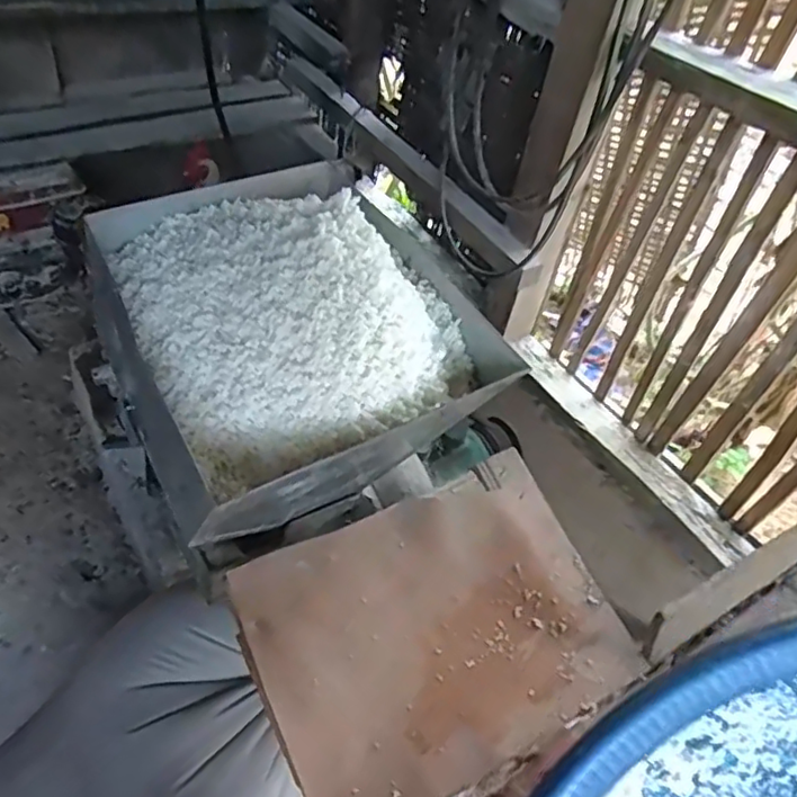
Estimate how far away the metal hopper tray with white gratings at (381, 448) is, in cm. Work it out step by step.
Edge pixels: (169, 508), (526, 364)
Real size ≈ 27.8 cm
Apparent size = sqrt((526 - 169)^2 + (508 - 364)^2) = 385 px
Focal length ≈ 650 px
Distance = focal length * real size / apparent size = 650 * 27.8 / 385 = 46.9 cm
